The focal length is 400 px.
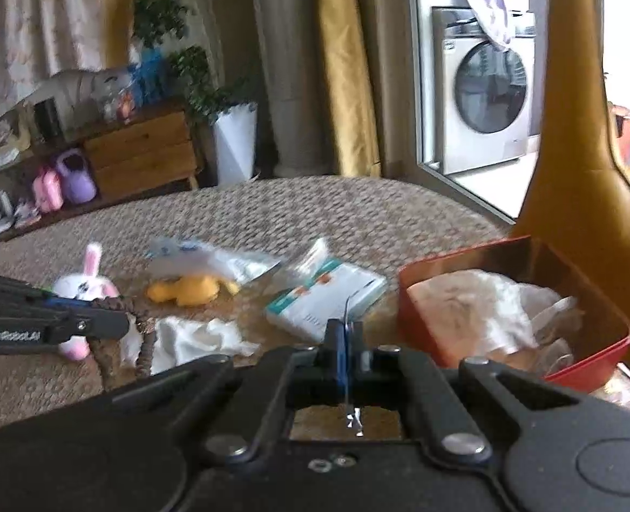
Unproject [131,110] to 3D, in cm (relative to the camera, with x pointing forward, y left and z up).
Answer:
(170.3, 89.7, 68.0)

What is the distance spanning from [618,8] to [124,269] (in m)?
2.786

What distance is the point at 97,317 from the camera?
198 mm

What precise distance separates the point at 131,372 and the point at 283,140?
1.623m

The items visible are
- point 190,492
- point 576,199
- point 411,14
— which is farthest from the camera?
point 411,14

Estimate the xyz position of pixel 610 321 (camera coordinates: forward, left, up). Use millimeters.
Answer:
(299, -274, -66)

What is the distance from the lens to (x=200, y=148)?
5.942ft

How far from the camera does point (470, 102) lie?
167.6 centimetres

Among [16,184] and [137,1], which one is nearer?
[137,1]

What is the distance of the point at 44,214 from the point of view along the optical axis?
163.0cm

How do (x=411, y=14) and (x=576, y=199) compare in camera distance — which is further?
(x=411, y=14)

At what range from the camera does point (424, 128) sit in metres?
1.613

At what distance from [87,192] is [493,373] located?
1952 millimetres

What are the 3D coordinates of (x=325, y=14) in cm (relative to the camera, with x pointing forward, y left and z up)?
(138.2, -2.7, 94.7)

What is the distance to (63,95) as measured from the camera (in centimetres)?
165.7

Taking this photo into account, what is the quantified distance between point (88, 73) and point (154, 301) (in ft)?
5.829

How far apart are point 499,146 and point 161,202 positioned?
5.629ft

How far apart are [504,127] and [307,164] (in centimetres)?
102.5

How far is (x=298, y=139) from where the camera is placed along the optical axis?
182.6 cm

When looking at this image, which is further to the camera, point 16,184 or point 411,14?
point 16,184

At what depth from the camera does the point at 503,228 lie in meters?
1.182

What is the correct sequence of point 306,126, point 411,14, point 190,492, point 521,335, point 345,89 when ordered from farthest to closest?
1. point 306,126
2. point 345,89
3. point 411,14
4. point 521,335
5. point 190,492

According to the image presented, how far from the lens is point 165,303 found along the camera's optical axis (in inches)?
19.84
